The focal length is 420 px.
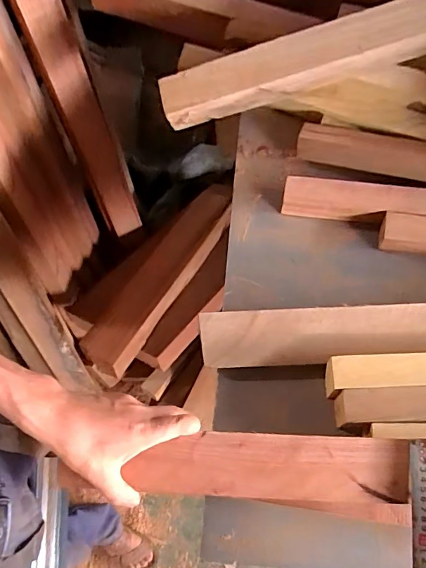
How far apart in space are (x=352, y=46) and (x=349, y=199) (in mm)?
181

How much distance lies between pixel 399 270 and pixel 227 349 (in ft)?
0.877

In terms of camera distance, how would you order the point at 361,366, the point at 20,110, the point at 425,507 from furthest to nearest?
the point at 20,110 > the point at 361,366 > the point at 425,507

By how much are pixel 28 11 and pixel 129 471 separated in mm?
802

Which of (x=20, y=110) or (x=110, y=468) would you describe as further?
(x=20, y=110)

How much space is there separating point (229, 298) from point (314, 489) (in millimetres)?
282

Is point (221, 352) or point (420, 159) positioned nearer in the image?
point (221, 352)

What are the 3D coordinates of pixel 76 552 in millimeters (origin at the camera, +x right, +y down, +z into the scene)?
(-274, 537, 748)

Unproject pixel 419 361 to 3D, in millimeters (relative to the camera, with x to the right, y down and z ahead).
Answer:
(245, 97, 481)

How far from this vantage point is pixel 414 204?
60.5 cm

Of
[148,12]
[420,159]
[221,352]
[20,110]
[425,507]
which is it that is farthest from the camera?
[20,110]

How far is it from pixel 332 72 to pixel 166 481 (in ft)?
1.871

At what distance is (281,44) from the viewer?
2.112ft

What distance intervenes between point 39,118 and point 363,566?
3.006 ft

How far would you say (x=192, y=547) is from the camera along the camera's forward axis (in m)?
1.095

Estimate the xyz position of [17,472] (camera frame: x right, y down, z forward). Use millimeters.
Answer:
(-216, 213, 444)

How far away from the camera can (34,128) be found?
2.935ft

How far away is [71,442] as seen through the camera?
38.4cm

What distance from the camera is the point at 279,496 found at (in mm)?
399

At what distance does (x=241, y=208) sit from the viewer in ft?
2.173

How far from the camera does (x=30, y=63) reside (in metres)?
0.913

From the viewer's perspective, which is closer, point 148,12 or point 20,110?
point 148,12

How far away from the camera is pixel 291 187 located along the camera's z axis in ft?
2.069
